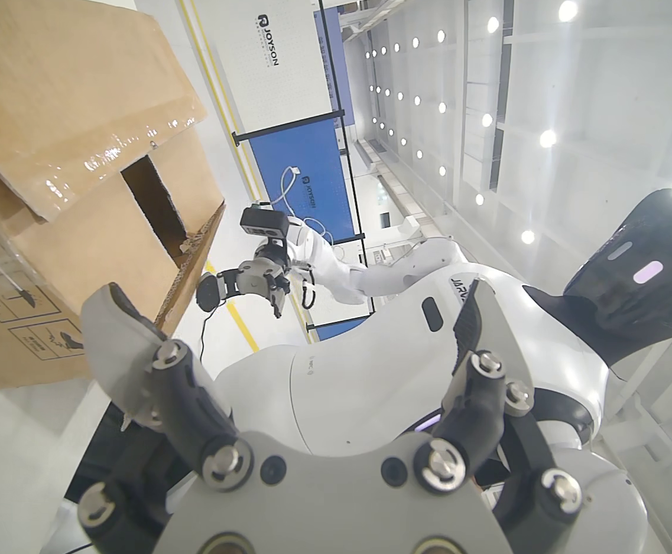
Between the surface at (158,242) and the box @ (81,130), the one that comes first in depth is the box @ (81,130).
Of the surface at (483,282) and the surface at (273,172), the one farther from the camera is the surface at (273,172).
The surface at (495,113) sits 475 cm from the camera.
